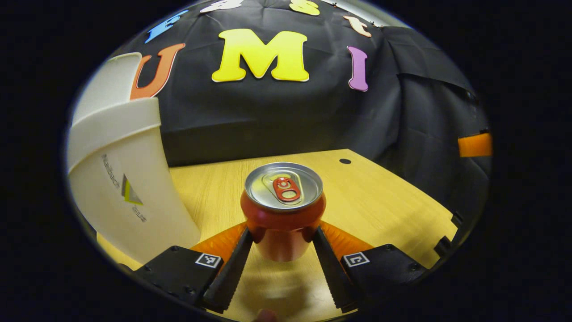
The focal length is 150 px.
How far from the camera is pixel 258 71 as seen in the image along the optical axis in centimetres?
38.2

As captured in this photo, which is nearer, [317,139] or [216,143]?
[216,143]

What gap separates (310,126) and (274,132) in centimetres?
15.0

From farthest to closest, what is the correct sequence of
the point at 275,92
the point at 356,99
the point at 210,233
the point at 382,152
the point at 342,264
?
the point at 382,152, the point at 356,99, the point at 275,92, the point at 210,233, the point at 342,264

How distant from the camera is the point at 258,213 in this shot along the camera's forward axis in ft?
0.286

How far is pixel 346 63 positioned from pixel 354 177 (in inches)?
21.92

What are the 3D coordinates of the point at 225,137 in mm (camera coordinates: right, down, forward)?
(-211, -111, 465)

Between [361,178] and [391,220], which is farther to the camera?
[361,178]

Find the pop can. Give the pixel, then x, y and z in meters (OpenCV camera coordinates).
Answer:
(283,210), at (-0.002, 0.031, 0.081)

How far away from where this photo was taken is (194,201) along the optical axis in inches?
12.89

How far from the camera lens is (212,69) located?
329 millimetres

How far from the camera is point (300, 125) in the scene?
1.749 ft

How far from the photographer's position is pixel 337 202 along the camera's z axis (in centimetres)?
34.3

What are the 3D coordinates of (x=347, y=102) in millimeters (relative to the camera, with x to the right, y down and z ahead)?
(274, -316, 533)

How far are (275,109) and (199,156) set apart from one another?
0.342 metres

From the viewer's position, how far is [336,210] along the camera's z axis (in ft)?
1.032

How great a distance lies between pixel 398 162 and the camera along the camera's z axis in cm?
66.1

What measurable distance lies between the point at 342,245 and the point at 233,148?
19.50 inches

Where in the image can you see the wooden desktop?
(380, 197)

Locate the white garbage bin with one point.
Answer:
(129, 197)
